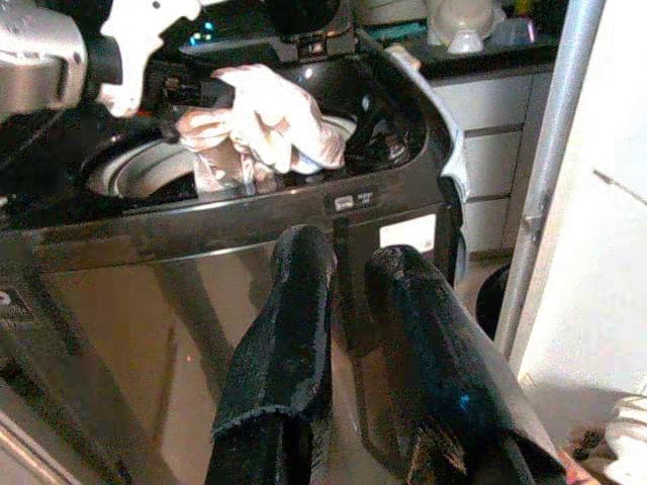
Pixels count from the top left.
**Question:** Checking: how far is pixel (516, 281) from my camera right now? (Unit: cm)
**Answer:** 41.0cm.

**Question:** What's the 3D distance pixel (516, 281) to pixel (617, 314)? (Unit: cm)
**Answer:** 8.6cm.

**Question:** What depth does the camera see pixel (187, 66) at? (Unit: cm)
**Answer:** 38.3cm.

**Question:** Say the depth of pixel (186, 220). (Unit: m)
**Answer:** 0.383m.

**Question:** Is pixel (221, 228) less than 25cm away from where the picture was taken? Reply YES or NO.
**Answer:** NO.

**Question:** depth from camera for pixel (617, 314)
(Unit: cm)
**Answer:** 36.3cm.

